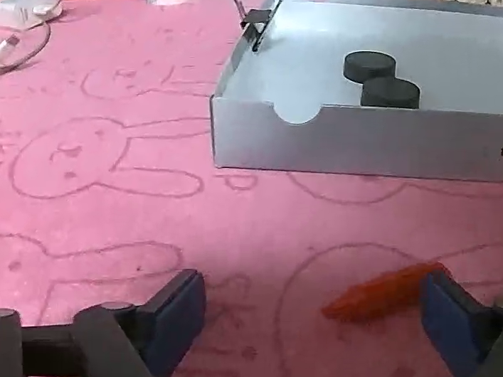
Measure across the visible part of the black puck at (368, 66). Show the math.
Real size ≈ 3.3 cm
Endpoints: (343, 66), (395, 66)
Size in the image = 395 − 343 = 52 px
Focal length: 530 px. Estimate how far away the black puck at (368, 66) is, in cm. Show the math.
Depth = focal length × real size ÷ size in the image = 530 × 3.3 ÷ 52 = 33.6 cm
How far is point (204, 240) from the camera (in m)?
0.199
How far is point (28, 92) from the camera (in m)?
0.319
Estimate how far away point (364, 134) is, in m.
0.230
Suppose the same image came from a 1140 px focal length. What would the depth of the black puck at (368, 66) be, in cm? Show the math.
Depth = focal length × real size ÷ size in the image = 1140 × 3.3 ÷ 52 = 72.3 cm
